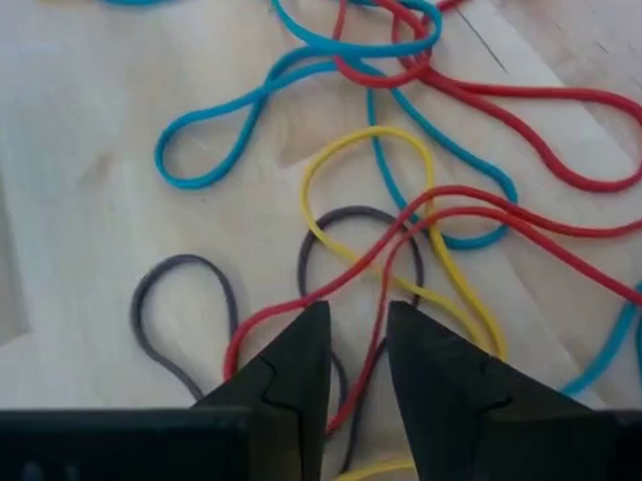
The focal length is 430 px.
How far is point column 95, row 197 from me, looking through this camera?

Approximately 13.9 centimeters

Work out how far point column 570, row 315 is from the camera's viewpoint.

Approximately 10.8 centimeters

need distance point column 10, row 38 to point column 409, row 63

Approximately 15.8 centimeters

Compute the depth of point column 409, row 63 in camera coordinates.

Approximately 14.0 centimeters

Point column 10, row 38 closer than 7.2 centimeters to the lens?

No

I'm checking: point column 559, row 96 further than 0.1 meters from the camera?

Yes

